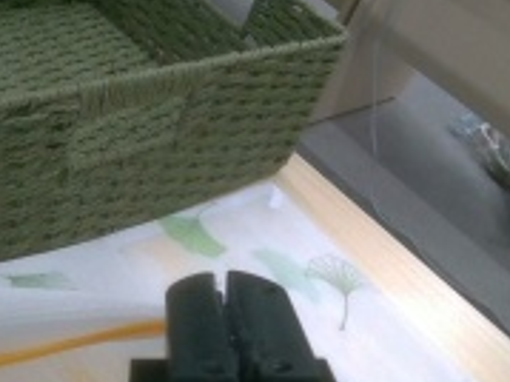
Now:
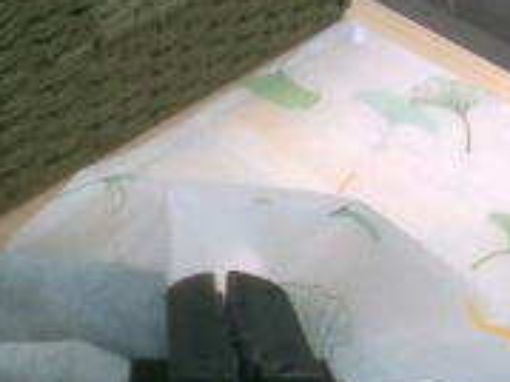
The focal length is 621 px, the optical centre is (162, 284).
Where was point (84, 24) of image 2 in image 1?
[56, 156]
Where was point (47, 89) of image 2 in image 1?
[11, 203]
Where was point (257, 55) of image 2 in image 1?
[200, 195]
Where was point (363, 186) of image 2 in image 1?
hidden
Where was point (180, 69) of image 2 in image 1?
[131, 199]
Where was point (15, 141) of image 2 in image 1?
out of view
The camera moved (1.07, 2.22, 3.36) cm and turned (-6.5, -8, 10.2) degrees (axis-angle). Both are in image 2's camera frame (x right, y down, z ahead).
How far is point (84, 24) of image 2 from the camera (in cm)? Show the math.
Match in image 1: (56, 156)
Lens distortion: small
Corrected for the turn = (56, 156) rotated by (6.5, 8, -10.2) degrees = (114, 97)
Parallax in y = 97 − 24 = 73 px
Pixels from centre = 97 − 284 = -187 px
Depth = (focal length × move down − pixels from centre × move ahead) ÷ parallax = (621 × 2.22 − (-187) × 3.36) ÷ 73 = (1378.62 − (-628.32)) ÷ 73 = 2006.94 ÷ 73 = 27.5 cm
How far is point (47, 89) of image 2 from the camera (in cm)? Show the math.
Match in image 1: (11, 203)
Lens distortion: small
Corrected for the turn = (11, 203) rotated by (6.5, 8, -10.2) degrees = (80, 154)
Parallax in y = 154 − 89 = 65 px
Pixels from centre = 154 − 284 = -130 px
Depth = (focal length × move down − pixels from centre × move ahead) ÷ parallax = (621 × 2.22 − (-130) × 3.36) ÷ 65 = (1378.62 − (-436.8)) ÷ 65 = 1815.42 ÷ 65 = 27.9 cm
